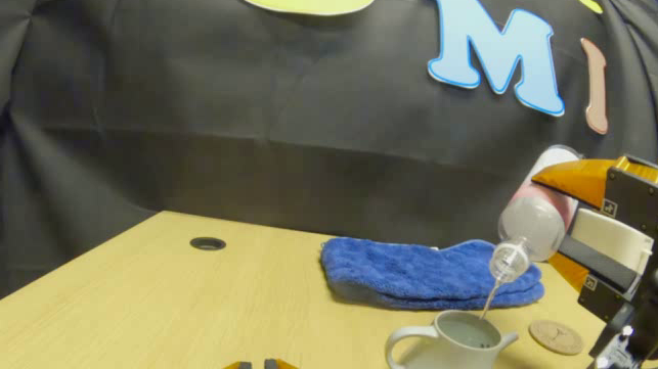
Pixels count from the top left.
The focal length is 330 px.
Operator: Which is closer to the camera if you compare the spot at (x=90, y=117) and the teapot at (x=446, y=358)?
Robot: the teapot at (x=446, y=358)
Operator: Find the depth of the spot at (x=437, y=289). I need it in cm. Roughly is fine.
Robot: 38cm
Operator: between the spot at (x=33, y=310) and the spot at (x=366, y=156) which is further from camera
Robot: the spot at (x=366, y=156)
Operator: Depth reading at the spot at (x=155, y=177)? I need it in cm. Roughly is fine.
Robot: 59cm
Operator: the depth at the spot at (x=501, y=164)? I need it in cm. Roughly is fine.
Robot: 66cm
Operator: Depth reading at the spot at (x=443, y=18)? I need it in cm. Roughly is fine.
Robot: 62cm
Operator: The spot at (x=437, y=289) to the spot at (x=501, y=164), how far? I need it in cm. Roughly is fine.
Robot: 42cm
